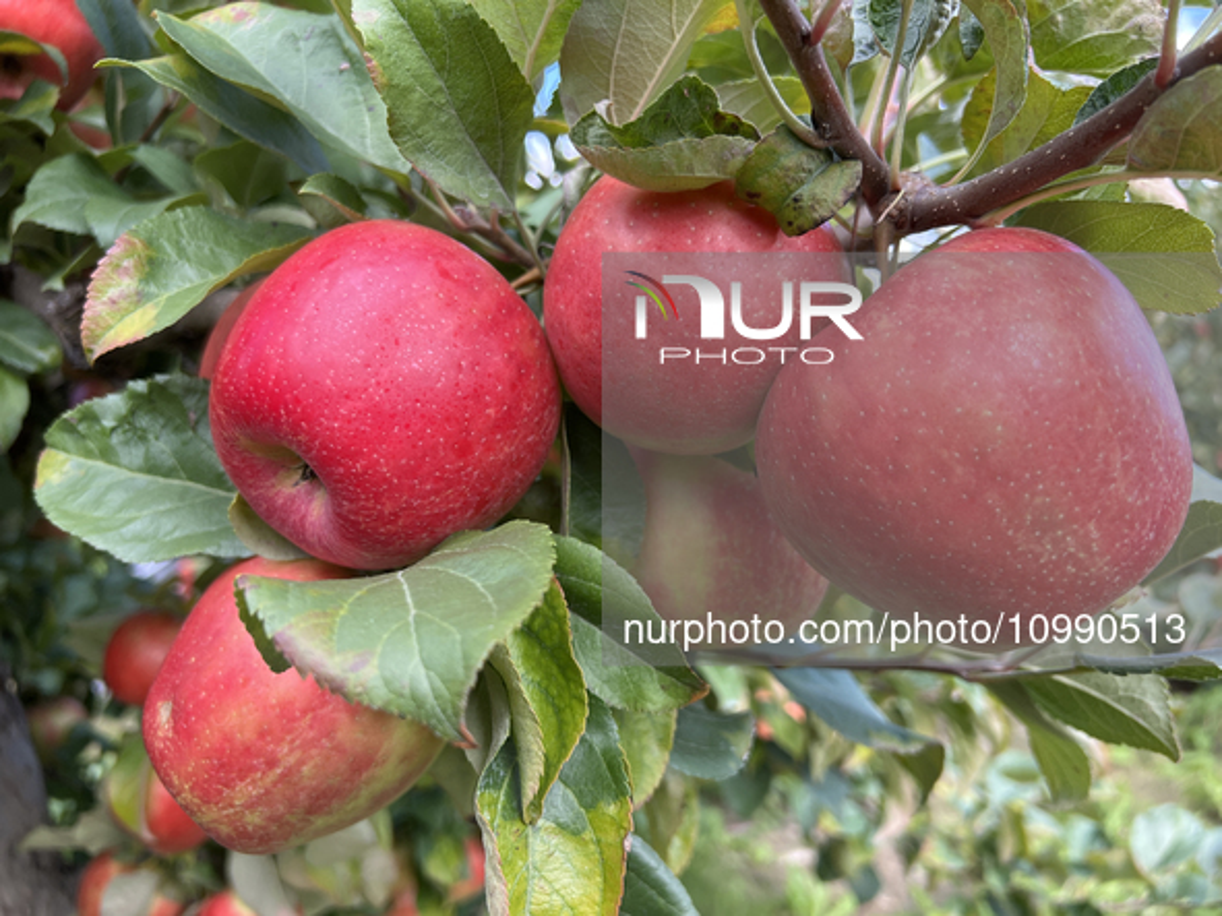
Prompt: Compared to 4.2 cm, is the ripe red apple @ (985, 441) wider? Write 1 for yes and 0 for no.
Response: 1

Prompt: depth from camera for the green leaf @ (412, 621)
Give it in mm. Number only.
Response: 217

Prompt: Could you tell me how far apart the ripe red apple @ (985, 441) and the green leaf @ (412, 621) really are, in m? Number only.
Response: 0.11

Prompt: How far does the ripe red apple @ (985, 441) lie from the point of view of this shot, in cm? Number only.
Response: 22

